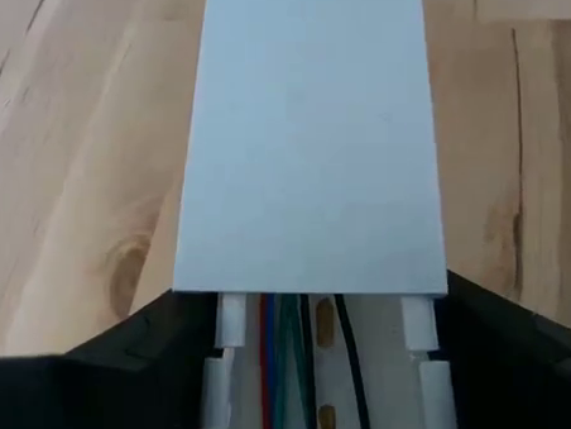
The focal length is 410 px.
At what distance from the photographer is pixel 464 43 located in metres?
0.137

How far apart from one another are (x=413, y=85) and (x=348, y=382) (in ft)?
0.258

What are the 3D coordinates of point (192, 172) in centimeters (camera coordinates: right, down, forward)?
(-2.1, -0.9, 9.1)

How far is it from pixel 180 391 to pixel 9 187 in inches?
5.26

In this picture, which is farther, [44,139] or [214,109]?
[44,139]

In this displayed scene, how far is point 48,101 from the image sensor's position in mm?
170

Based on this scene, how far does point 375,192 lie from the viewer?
85mm

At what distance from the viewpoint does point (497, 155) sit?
4.80 inches

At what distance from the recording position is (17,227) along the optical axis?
152 millimetres

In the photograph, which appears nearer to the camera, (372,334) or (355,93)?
(355,93)

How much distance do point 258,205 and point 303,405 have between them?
60 mm

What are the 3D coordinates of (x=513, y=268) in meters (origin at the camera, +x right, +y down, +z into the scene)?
(0.062, 0.015, 0.110)

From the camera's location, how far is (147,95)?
0.160 m

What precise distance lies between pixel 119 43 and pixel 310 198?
13.5cm

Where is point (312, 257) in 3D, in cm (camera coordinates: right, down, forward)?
(0.5, 0.9, 8.2)

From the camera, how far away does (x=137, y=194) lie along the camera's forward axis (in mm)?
145

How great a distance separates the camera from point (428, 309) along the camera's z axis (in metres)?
0.083

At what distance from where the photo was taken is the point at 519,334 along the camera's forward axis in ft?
0.222

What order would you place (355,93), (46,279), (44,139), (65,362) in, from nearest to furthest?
1. (65,362)
2. (355,93)
3. (46,279)
4. (44,139)

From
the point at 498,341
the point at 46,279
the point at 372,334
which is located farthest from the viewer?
the point at 46,279

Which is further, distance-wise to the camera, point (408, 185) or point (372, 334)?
point (372, 334)

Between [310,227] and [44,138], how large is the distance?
134 mm
